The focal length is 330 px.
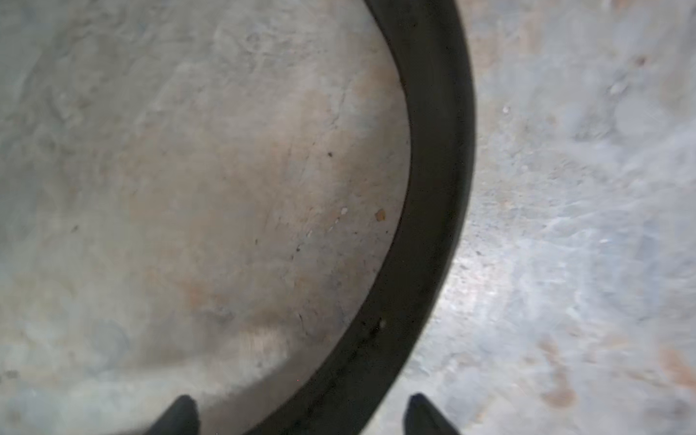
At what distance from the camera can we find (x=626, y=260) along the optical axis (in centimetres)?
12.2

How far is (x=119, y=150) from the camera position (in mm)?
92

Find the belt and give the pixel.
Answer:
[441, 141]

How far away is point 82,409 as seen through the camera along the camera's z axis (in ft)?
0.350

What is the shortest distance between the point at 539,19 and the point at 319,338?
113 mm

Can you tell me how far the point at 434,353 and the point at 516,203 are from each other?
0.055 metres

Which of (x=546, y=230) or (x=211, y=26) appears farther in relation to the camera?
(x=546, y=230)

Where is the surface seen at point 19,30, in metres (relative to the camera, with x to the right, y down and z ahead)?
(-0.094, -0.050, 0.082)

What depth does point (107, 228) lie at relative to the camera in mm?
96

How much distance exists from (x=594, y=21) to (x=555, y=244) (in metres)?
0.062

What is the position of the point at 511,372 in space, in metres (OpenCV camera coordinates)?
(0.058, 0.052, 0.127)

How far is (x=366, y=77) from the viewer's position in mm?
98

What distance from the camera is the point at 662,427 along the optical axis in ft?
0.461

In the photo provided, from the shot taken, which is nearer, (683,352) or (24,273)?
(24,273)

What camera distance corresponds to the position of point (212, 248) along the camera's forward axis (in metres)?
0.102

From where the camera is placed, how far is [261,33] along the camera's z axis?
91 mm

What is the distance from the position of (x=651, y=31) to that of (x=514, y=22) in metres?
0.039

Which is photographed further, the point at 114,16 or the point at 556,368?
the point at 556,368
